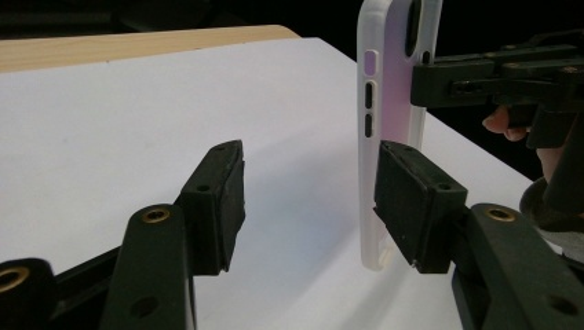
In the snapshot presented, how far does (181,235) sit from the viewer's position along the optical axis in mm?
65

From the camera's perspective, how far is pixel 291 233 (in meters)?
0.26

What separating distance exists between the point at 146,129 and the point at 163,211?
0.24 meters

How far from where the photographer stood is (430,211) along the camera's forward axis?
76mm

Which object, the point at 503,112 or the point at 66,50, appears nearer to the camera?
the point at 503,112

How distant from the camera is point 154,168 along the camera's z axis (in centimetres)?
25.9

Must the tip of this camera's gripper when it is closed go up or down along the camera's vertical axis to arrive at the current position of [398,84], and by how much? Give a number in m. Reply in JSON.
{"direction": "up", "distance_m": 0.045}

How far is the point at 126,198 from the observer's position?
0.758 ft

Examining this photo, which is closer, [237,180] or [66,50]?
[237,180]

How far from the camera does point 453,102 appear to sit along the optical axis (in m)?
0.17

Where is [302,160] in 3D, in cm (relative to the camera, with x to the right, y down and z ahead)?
(1.2, -0.5, 32.4)

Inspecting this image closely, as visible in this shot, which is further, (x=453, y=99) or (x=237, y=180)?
(x=453, y=99)

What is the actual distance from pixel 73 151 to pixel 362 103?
9.58 inches

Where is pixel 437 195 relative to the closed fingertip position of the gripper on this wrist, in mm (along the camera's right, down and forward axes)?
(27, 6, -37)

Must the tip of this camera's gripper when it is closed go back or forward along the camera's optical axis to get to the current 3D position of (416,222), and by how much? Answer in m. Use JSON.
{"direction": "back", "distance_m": 0.031}

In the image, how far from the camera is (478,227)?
0.217 ft

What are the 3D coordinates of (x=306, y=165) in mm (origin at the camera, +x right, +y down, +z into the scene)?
(16, 1, 320)

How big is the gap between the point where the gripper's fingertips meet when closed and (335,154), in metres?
0.24

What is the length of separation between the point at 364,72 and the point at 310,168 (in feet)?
0.68

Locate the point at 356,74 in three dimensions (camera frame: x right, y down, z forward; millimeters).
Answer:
(113, -158, 524)

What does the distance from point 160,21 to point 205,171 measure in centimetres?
99.1

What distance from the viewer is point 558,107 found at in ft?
0.47

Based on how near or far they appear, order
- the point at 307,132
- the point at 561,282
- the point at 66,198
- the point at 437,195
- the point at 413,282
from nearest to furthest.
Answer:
the point at 561,282 < the point at 437,195 < the point at 66,198 < the point at 413,282 < the point at 307,132

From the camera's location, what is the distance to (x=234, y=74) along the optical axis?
40.1 cm

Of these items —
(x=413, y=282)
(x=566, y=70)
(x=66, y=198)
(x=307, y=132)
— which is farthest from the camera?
(x=307, y=132)

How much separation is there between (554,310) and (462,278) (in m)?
0.03

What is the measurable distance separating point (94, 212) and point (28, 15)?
5.990 ft
